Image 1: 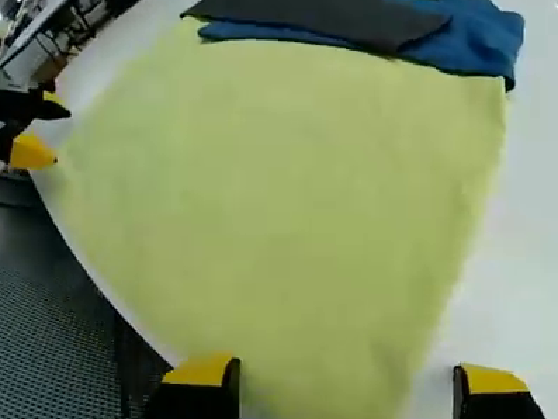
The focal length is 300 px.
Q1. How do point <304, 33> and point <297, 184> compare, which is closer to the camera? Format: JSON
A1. {"value": "point <297, 184>"}

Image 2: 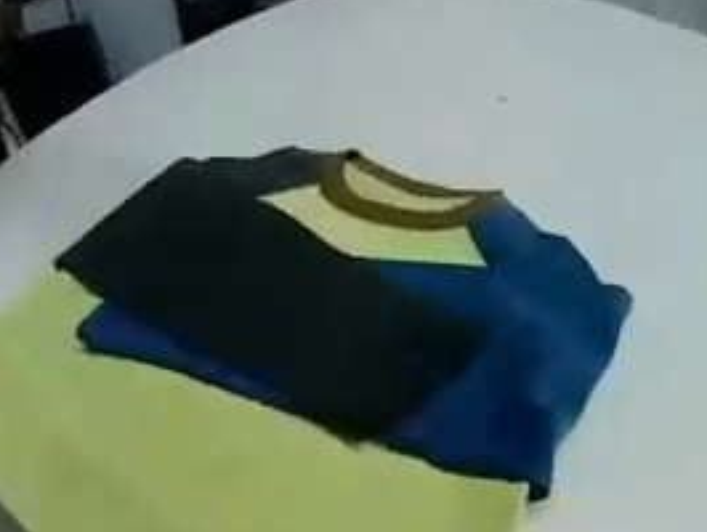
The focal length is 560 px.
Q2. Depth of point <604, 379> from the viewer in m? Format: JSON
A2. {"value_m": 0.270}

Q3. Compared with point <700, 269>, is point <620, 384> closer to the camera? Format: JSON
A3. {"value": true}

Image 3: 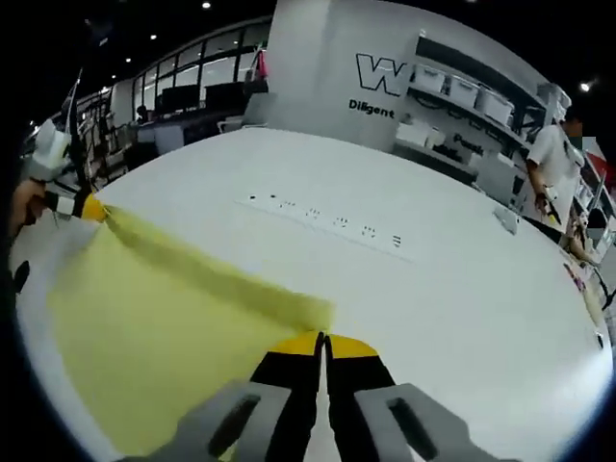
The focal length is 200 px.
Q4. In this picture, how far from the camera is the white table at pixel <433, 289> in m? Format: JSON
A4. {"value_m": 0.210}

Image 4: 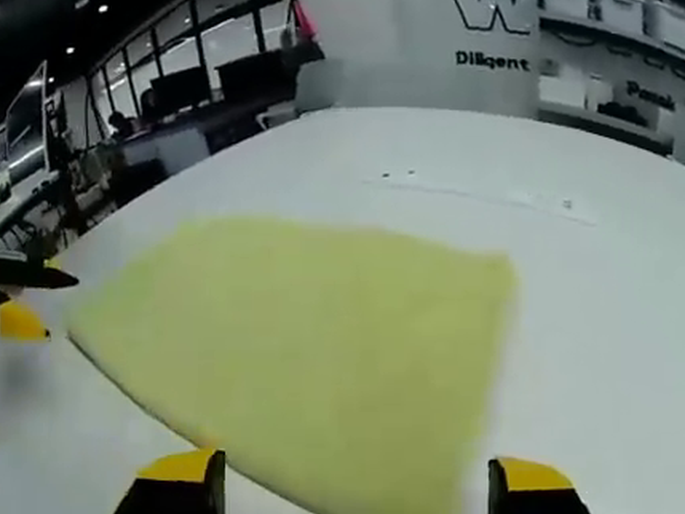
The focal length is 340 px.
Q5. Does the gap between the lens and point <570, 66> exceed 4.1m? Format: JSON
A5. {"value": false}

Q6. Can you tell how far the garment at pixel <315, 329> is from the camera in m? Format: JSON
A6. {"value_m": 0.207}

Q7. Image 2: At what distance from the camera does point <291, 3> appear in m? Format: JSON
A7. {"value_m": 0.887}

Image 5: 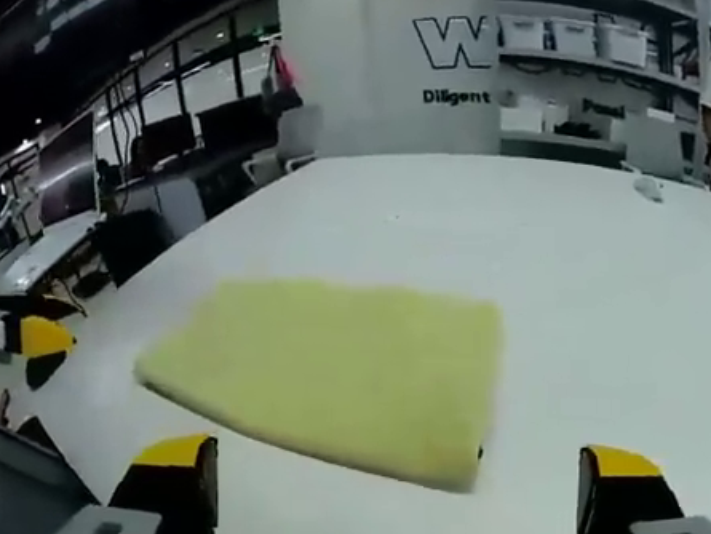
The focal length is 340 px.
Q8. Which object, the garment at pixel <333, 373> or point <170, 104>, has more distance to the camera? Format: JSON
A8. {"value": "point <170, 104>"}

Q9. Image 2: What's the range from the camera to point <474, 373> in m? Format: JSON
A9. {"value_m": 0.273}

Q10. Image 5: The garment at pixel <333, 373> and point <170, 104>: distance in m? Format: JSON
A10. {"value_m": 4.805}

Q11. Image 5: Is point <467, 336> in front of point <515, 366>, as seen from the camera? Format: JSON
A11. {"value": false}

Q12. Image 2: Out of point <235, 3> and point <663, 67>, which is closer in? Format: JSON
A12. {"value": "point <663, 67>"}

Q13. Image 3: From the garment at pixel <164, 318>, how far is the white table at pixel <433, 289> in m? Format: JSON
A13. {"value_m": 0.283}

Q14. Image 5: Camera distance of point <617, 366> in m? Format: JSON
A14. {"value_m": 0.235}

